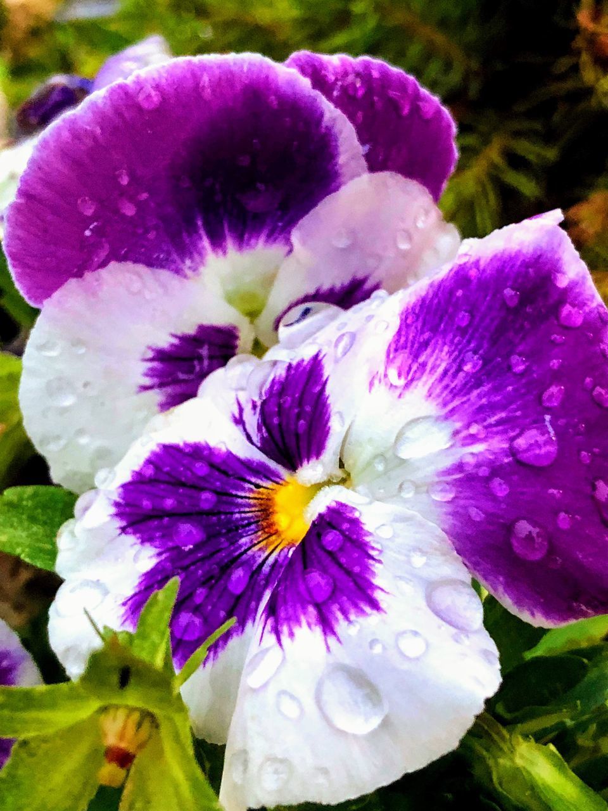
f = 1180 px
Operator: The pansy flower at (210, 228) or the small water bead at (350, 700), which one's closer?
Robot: small water bead
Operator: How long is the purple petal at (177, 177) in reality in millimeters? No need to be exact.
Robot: 32
